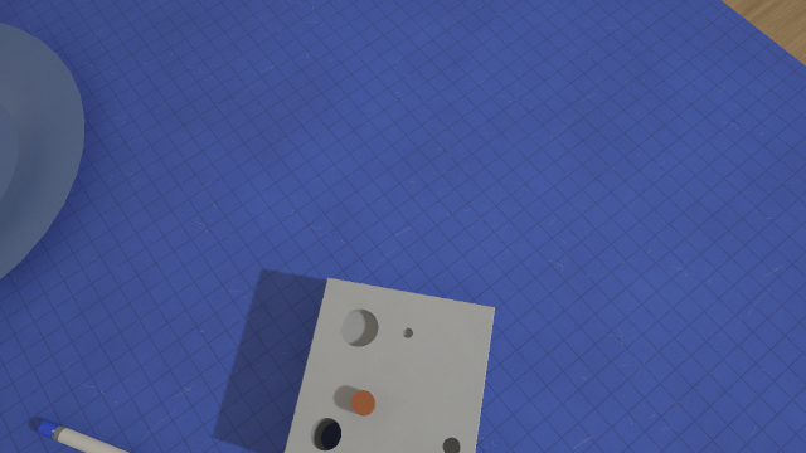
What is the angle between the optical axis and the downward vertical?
approximately 22 deg
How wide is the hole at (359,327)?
approximately 0.8 in
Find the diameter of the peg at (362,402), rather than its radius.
approximately 0.5 in
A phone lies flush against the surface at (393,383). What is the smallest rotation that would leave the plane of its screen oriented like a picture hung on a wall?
approximately 90 deg
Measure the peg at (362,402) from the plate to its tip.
approximately 0.3 in
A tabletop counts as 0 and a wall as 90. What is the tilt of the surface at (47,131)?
approximately 10 deg
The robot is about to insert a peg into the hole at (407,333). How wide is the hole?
approximately 0.2 in
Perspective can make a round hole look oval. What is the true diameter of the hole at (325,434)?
approximately 0.6 in
